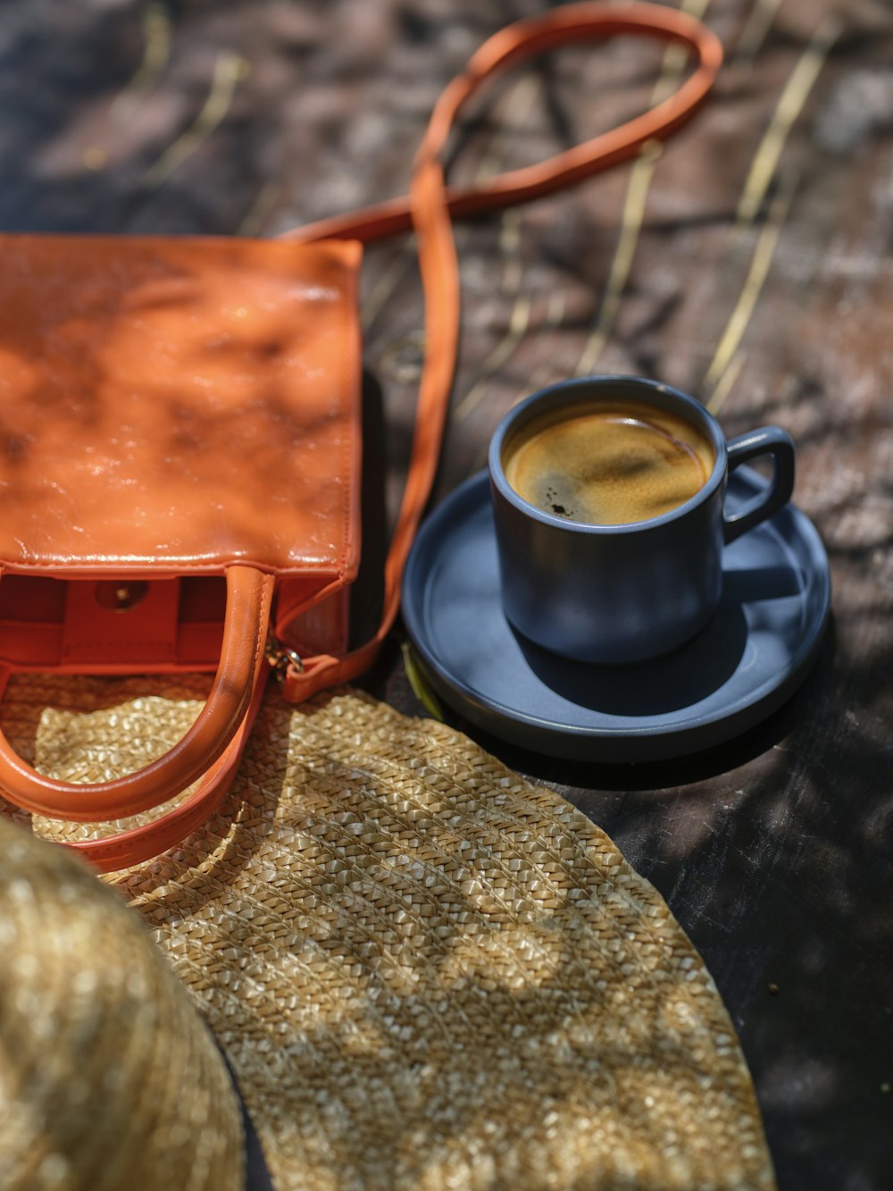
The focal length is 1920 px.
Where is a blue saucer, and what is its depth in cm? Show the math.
Pixel: (635, 692)
Endpoints: (413, 642), (817, 646)
Span in pixels = √((817 - 413)² + (646 - 642)²) = 404 px
Real span ≈ 13.7 cm
Depth = focal length × real span / span in pixels = 1920 × 13.7 / 404 = 65.1 cm
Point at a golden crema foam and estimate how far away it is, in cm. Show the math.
Pixel: (607, 461)
Endpoints: (503, 464), (714, 461)
Span in pixels = √((714 - 503)² + (464 - 461)²) = 211 px
Real span ≈ 7.1 cm
Depth = focal length × real span / span in pixels = 1920 × 7.1 / 211 = 64.6 cm
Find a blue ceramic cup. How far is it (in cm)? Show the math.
Pixel: (632, 555)
Endpoints: (518, 629), (775, 426)
Span in pixels = √((775 - 518)² + (629 - 426)²) = 328 px
Real span ≈ 10.7 cm
Depth = focal length × real span / span in pixels = 1920 × 10.7 / 328 = 62.6 cm
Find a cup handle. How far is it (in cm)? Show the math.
Pixel: (779, 478)
Endpoints: (732, 540), (774, 426)
Span in pixels = √((774 - 732)² + (540 - 426)²) = 121 px
Real span ≈ 4.1 cm
Depth = focal length × real span / span in pixels = 1920 × 4.1 / 121 = 65.1 cm
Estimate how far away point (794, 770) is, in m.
0.640
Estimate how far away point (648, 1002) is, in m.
0.584
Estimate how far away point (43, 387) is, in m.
0.681
